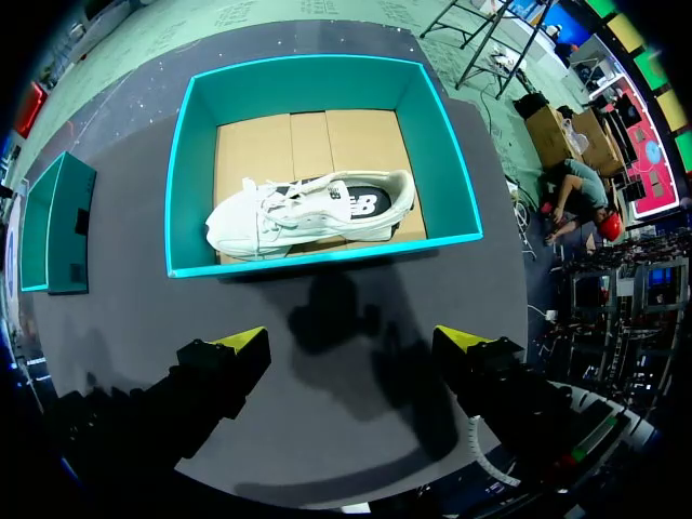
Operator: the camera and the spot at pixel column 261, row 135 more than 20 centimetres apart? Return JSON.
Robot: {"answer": true}
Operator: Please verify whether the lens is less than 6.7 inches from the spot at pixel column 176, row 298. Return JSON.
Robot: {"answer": false}
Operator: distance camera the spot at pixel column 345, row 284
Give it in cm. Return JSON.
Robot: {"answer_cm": 35.5}
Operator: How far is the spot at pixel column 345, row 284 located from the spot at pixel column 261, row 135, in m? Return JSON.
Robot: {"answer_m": 0.299}
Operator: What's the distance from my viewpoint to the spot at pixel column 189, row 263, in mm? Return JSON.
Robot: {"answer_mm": 229}
